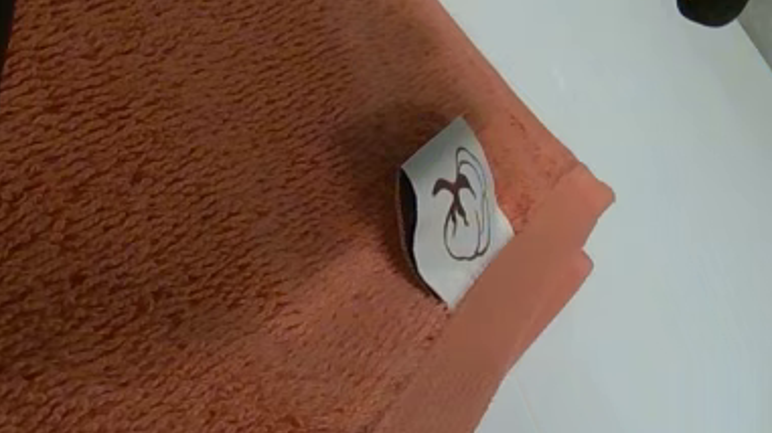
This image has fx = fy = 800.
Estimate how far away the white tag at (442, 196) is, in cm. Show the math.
Physical size ≈ 3.3 cm
Edges: (420, 151), (480, 272)
Size in the image = √((480 - 420)² + (272 - 151)²) = 135 px
Depth = focal length · physical size / size in the image = 800 · 3.3 / 135 = 19.6 cm
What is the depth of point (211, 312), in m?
0.129
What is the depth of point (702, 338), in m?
0.285
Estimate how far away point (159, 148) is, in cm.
13.9
